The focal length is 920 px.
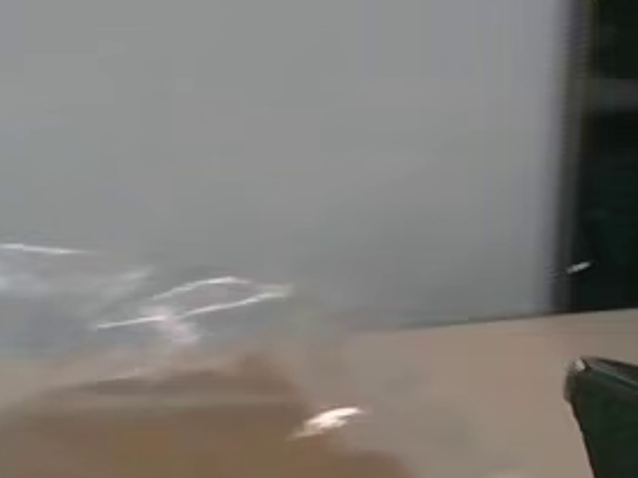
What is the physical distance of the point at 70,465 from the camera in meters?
0.410

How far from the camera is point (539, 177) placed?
800 mm

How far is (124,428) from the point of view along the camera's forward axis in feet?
1.408

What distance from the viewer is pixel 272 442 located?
415 millimetres

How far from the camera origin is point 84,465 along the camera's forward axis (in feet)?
1.330
